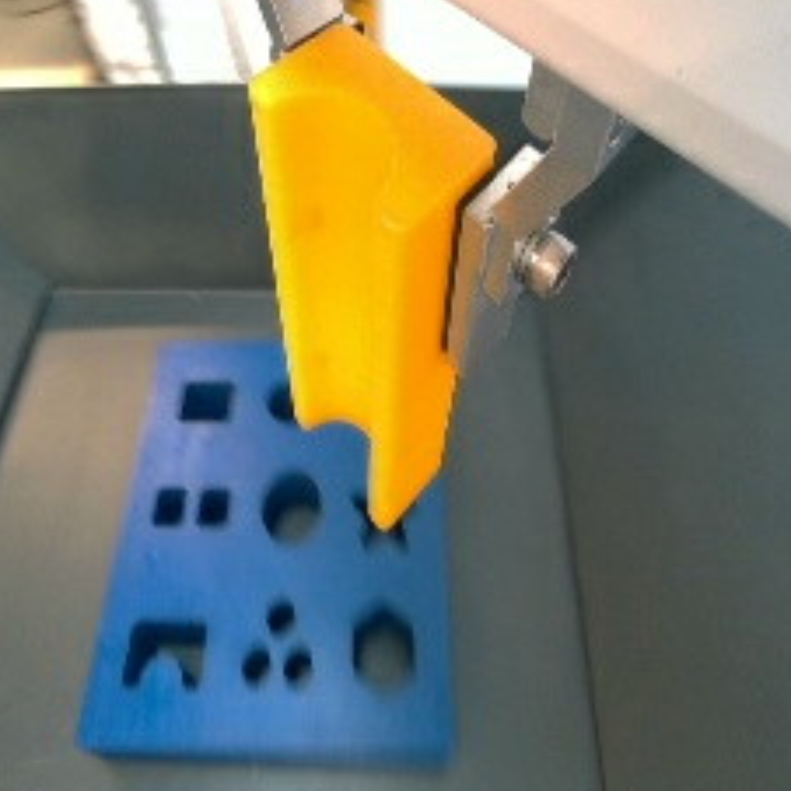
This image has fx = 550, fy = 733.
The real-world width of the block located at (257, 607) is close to 223 millimeters.
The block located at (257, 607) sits 359 millimeters from the camera.
